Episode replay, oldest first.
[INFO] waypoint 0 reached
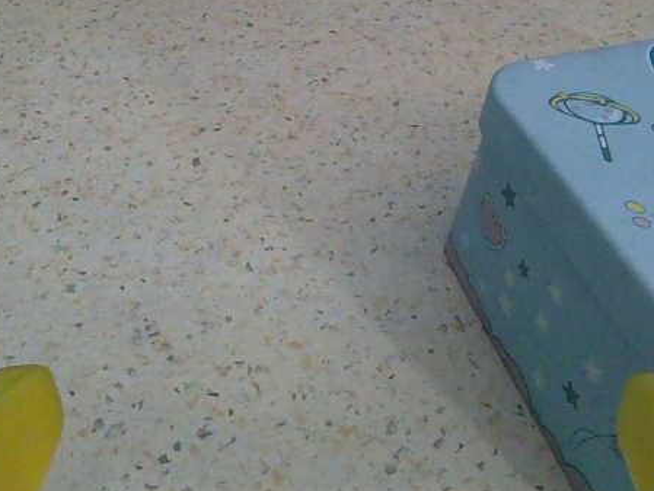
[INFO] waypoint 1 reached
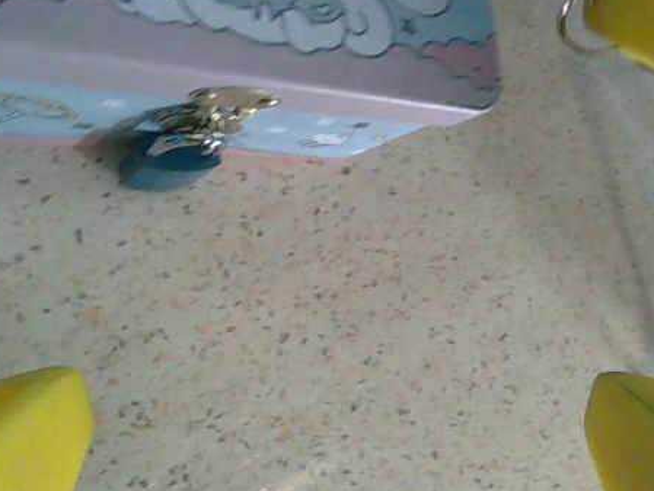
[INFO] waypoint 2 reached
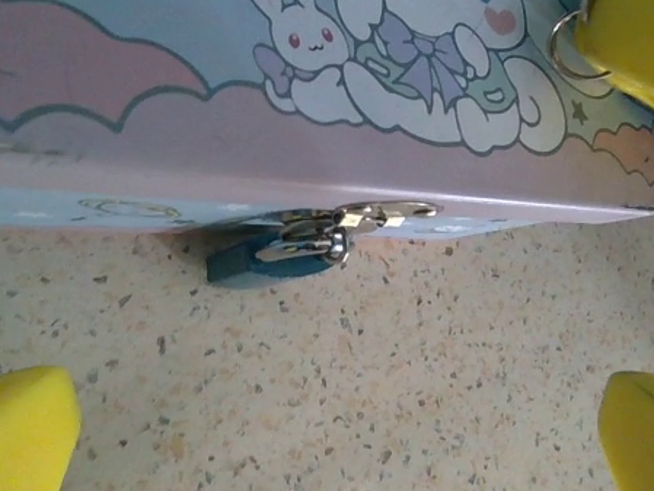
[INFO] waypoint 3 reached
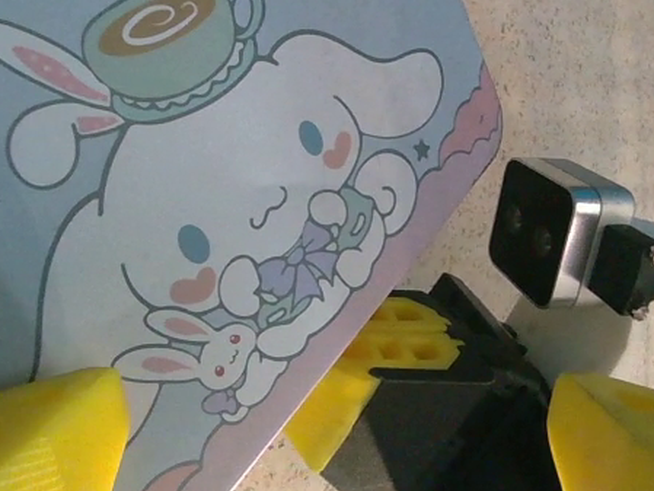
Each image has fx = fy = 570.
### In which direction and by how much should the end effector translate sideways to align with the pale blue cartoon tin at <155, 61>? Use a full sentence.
Laterally, the pale blue cartoon tin at <155, 61> lies away from the gripper tips by 1.3 inches left.

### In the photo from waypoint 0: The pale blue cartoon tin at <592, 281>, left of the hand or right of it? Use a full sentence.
The pale blue cartoon tin at <592, 281> is positioned to the gripper's right.

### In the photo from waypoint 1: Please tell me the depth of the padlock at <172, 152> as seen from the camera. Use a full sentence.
The padlock at <172, 152> sits 6.3 inches from the camera.

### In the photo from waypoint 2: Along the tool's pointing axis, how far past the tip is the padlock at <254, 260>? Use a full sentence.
The axial distance from the jaws to the padlock at <254, 260> is 1.6 inches.

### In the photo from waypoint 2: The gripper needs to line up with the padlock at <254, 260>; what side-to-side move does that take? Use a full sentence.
Centering the tool tip on the padlock at <254, 260> calls for a sideways translation of 0.8 inches left.

